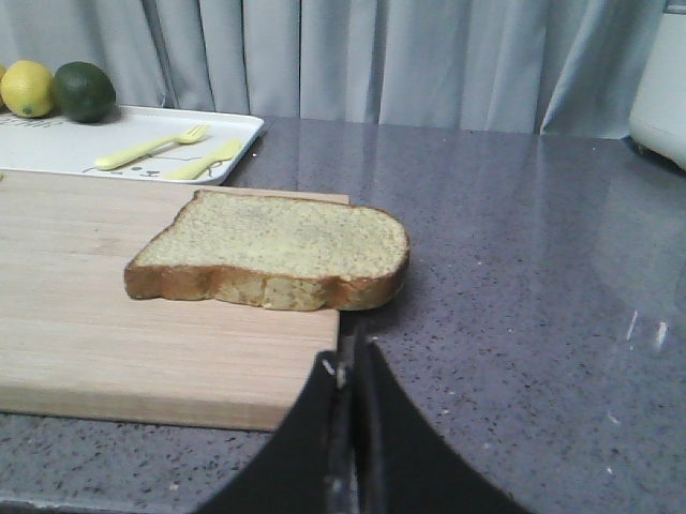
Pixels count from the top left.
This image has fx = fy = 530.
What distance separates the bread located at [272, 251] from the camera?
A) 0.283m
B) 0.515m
A
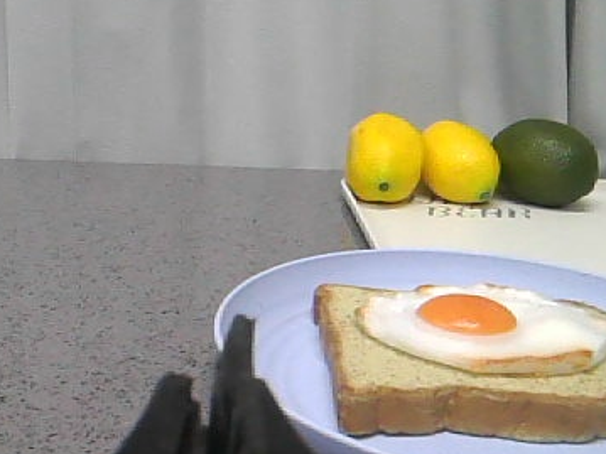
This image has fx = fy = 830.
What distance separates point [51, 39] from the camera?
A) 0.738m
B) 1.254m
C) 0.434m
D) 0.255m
A
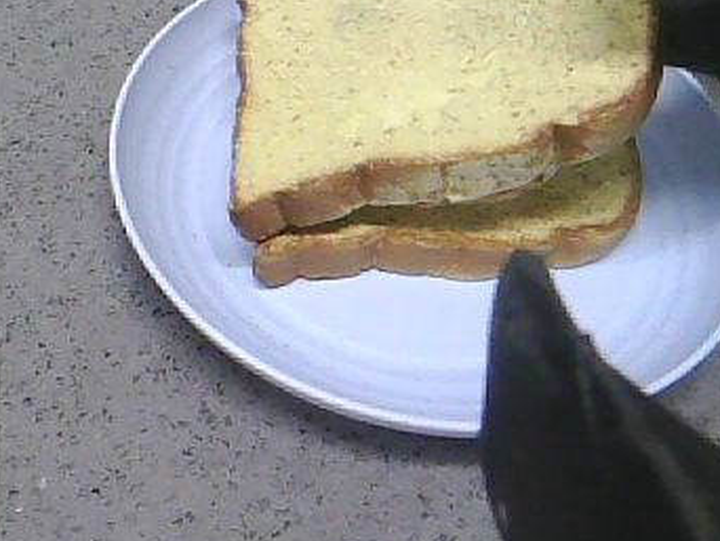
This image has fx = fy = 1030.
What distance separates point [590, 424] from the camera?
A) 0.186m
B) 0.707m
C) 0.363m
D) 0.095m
D
